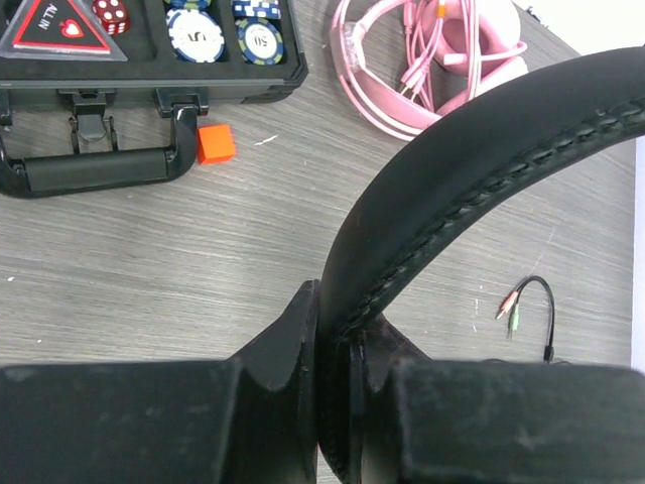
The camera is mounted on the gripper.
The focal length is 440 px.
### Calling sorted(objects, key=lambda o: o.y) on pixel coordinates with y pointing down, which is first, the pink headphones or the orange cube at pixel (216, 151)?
the pink headphones

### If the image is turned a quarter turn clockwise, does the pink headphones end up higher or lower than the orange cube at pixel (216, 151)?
lower

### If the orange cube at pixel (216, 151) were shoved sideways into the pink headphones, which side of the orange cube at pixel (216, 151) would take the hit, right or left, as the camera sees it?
right

